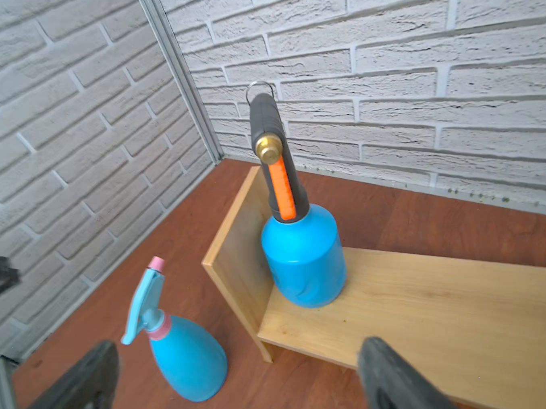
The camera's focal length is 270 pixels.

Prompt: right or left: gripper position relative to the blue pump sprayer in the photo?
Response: right

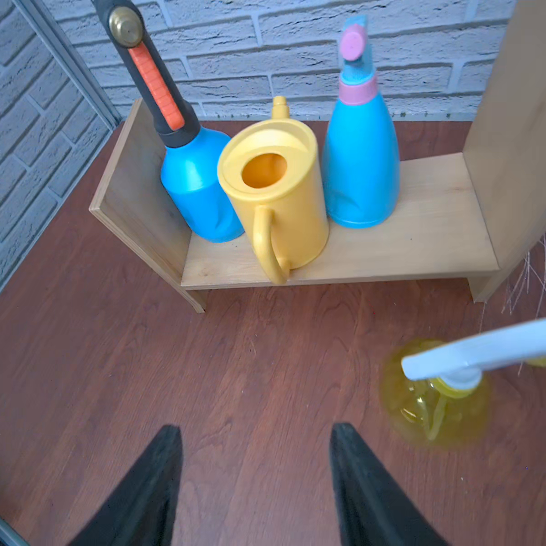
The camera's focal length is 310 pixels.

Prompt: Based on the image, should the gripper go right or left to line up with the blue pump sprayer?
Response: right

